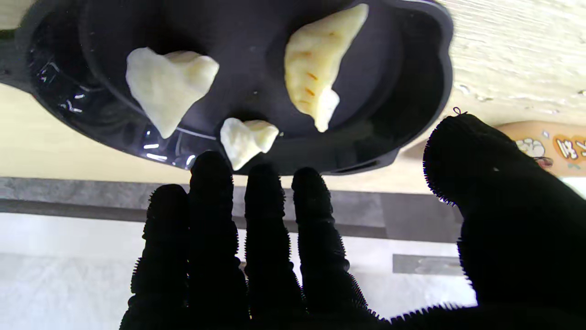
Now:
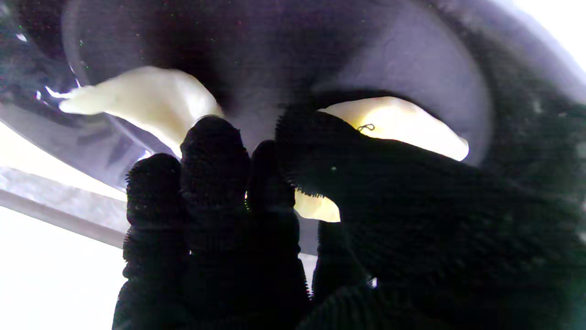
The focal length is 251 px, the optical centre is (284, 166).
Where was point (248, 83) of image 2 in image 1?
[226, 38]
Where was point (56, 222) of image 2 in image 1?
[73, 214]
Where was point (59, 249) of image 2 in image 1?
[86, 235]
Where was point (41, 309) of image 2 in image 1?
[89, 285]
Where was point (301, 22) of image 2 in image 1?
out of view
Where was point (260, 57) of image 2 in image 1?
[231, 16]
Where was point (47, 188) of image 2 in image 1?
[53, 187]
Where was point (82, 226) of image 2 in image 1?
[99, 212]
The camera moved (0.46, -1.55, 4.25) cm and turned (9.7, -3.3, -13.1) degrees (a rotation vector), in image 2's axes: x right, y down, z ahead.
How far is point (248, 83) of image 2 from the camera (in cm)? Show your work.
Match in image 1: (226, 38)
Lens distortion: small
With the camera's turn undone = (226, 38) rotated by (-9.7, 3.3, 13.1) degrees = (268, 81)
Parallax in x = 268 - 248 = 20 px
Pixels from centre = 268 - 284 = -16 px
Depth = (focal length * move right - pixels from centre * move ahead) / parallax = (251 * 0.46 - (-16) * 4.25) / 20 = (115.46 - (-68)) / 20 = 183.46 / 20 = 9.2 cm
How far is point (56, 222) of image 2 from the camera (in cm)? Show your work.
Match in image 1: (73, 214)
Lens distortion: small
With the camera's turn undone = (73, 214) rotated by (-9.7, 3.3, 13.1) degrees = (81, 208)
Parallax in x = 81 - 56 = 25 px
Pixels from centre = 81 - 284 = -203 px
Depth = (focal length * move right - pixels from centre * move ahead) / parallax = (251 * 0.46 - (-203) * 4.25) / 25 = (115.46 - (-862.75)) / 25 = 978.21 / 25 = 39.1 cm
